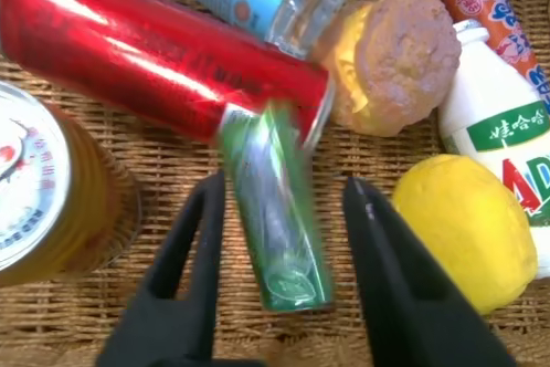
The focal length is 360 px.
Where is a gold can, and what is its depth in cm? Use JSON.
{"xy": [0, 182], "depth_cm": 10.3}
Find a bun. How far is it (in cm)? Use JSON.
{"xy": [398, 61], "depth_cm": 17.4}
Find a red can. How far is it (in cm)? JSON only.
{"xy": [155, 66], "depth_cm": 15.4}
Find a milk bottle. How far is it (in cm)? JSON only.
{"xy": [508, 144], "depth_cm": 18.7}
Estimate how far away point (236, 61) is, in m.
0.159
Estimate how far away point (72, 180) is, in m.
0.107
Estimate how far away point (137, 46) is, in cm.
15.3
